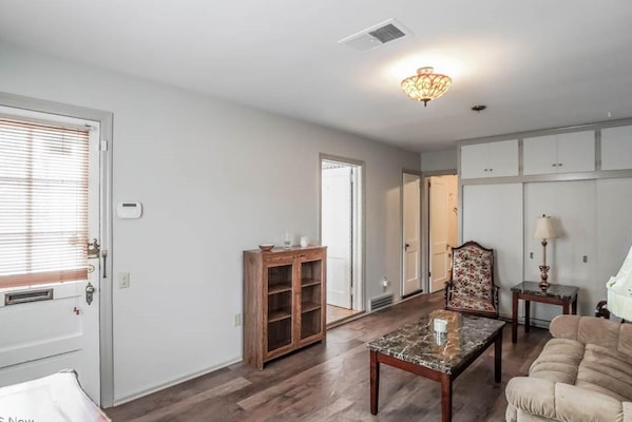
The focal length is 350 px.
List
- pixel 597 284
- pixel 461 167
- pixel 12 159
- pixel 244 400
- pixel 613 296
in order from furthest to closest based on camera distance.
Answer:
pixel 461 167 > pixel 597 284 > pixel 244 400 > pixel 12 159 > pixel 613 296

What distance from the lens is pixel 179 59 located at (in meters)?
2.50

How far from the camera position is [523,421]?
1.84 metres

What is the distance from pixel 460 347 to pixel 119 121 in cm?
309

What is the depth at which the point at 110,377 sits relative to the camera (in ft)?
8.80

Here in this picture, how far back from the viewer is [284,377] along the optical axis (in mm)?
3218

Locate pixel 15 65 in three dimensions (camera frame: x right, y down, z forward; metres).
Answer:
(-1.98, -0.95, 2.30)

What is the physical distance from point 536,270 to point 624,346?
7.09 ft

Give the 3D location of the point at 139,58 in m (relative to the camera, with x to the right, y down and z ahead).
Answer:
(-1.25, -1.08, 2.48)

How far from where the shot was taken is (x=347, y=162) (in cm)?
488

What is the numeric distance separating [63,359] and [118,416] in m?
0.57

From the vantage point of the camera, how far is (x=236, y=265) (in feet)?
11.6

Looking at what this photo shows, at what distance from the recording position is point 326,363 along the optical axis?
3529 mm

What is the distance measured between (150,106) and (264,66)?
105 cm

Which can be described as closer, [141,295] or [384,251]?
[141,295]

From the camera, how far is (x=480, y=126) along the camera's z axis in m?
4.44

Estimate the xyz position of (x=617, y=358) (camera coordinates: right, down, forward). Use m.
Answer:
(2.13, 1.04, 2.53)

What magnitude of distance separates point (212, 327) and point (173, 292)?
21.6 inches

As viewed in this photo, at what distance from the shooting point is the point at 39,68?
2.39 m

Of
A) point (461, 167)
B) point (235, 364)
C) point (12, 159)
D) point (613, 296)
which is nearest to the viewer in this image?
point (613, 296)

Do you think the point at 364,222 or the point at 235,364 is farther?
the point at 364,222

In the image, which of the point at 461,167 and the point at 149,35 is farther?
the point at 461,167

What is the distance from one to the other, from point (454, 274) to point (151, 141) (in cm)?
412
